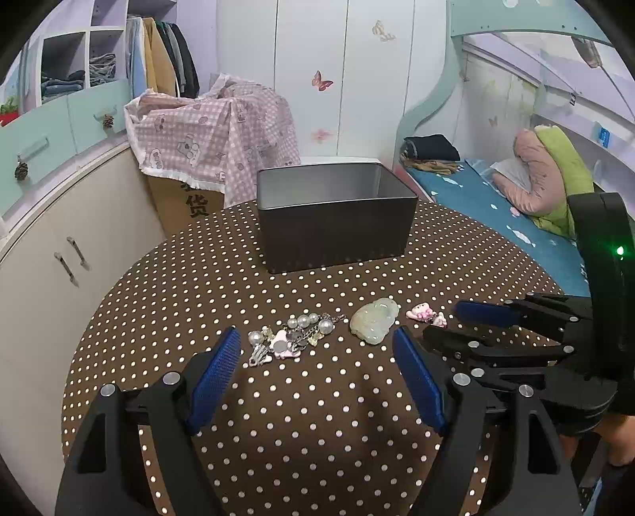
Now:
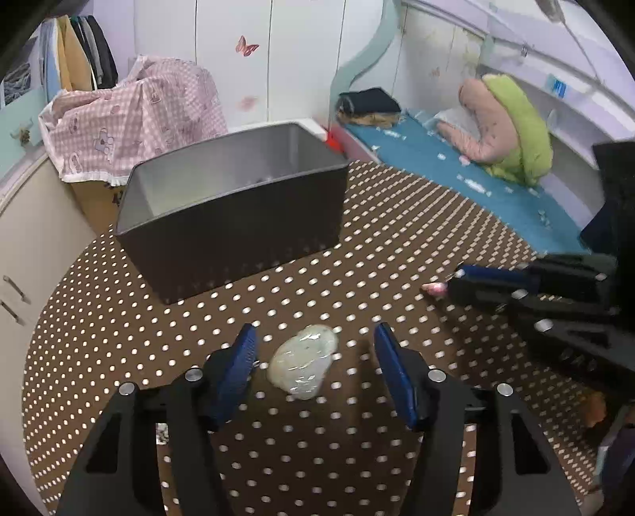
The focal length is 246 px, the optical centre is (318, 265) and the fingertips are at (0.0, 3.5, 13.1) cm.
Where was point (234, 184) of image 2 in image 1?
[331, 198]
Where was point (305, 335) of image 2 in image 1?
[378, 303]
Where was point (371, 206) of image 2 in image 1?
[428, 234]
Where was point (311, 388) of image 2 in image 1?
[379, 336]
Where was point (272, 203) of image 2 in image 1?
[359, 215]
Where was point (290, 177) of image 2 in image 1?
[375, 199]
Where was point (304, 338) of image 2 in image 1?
[377, 305]
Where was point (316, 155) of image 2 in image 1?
[394, 189]
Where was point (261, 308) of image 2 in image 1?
[346, 285]
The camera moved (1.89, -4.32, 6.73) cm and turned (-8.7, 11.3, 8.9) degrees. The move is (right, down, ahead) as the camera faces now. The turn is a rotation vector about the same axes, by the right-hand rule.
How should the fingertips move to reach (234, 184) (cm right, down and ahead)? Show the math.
Same point in image 1: (331, 198)
Lens distortion: too large to triangulate
Estimated depth ≈ 20.9 cm
Right of the camera ≈ -7.7 cm
Down from the camera ≈ -7.4 cm
From the fingertips = (right, down, depth) - fingertips = (-7.7, -7.4, 20.9) - (0.0, 3.5, 13.1) = (-7.7, -10.9, 7.8) cm
Between the fingers? no
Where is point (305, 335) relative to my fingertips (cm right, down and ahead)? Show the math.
Same point in image 1: (378, 303)
Lens distortion: small
Without the rotation = (378, 303) rotated by (8.7, -11.3, -8.9) degrees = (330, 259)
Shift in y = 259 - 335 = -76 px
Pixels from centre = 259 - 265 = -6 px
Depth = (focal length * move down - pixels from centre * move ahead) / shift = (246 * (-4.32) - (-6) * 6.73) / (-76) = (-1062.72 - (-40.38)) / (-76) = -1022.34 / (-76) = 13.5 cm
Right of the camera = (x - centre x) * depth / focal length = (305 - 318) * 13.5 / 246 = -0.7 cm
Down from the camera = (y - centre y) * depth / focal length = (335 - 265) * 13.5 / 246 = 3.8 cm
From the fingertips = (right, down, depth) - fingertips = (-0.7, 3.8, 13.5) - (0.0, 3.5, 13.1) = (-0.7, 0.3, 0.4) cm
Between the fingers? yes
